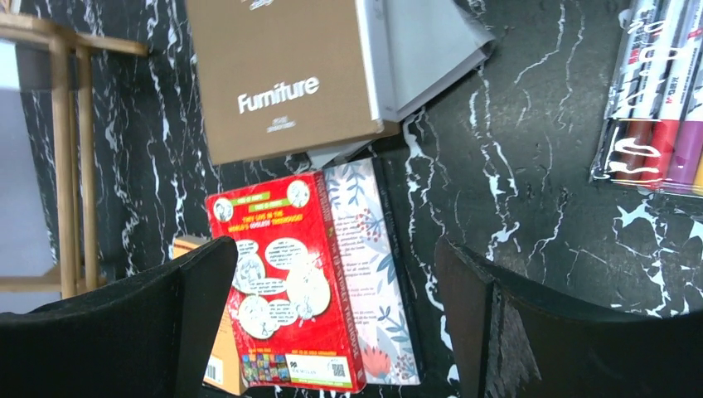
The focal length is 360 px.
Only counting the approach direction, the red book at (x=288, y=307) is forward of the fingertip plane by 5.8 centimetres.
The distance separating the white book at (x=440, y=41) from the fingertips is 17.4 centimetres.
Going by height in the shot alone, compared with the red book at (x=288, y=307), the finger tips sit higher.
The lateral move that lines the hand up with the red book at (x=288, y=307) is 5.0 centimetres to the left.
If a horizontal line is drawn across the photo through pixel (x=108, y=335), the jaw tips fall above it.
